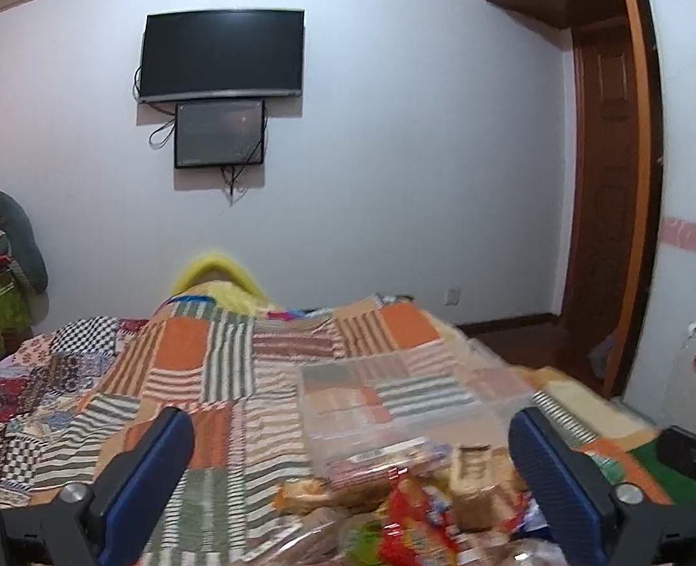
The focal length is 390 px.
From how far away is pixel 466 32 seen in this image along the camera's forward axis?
174.4 centimetres

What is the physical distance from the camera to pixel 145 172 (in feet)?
4.913

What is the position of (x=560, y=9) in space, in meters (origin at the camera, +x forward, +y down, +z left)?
(1.602, -1.610, -1.219)

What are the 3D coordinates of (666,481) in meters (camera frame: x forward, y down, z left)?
(0.274, 0.209, -0.346)

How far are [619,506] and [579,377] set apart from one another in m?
2.005

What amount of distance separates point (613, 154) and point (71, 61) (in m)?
2.815

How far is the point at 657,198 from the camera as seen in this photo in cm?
104.9

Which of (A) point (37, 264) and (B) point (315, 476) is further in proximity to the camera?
(A) point (37, 264)

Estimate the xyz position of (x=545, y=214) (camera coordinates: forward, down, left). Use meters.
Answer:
(2.195, -0.441, -1.229)

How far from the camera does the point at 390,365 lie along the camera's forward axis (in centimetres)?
56.0

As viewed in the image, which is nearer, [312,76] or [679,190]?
[679,190]

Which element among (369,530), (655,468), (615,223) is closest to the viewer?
(369,530)

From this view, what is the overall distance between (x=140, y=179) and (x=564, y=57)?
2.564 meters

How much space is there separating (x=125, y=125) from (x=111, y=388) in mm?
1292

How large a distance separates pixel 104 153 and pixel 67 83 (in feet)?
1.392

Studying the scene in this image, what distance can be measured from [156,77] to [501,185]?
72.34 inches

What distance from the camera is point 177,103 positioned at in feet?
4.662

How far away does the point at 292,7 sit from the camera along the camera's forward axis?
1.481 metres

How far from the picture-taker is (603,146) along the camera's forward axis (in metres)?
1.825

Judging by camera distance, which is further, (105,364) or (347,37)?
(347,37)

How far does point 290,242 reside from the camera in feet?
5.857

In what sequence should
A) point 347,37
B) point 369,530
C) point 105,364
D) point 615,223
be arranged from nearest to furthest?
point 369,530 → point 105,364 → point 347,37 → point 615,223

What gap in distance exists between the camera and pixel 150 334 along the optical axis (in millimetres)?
815
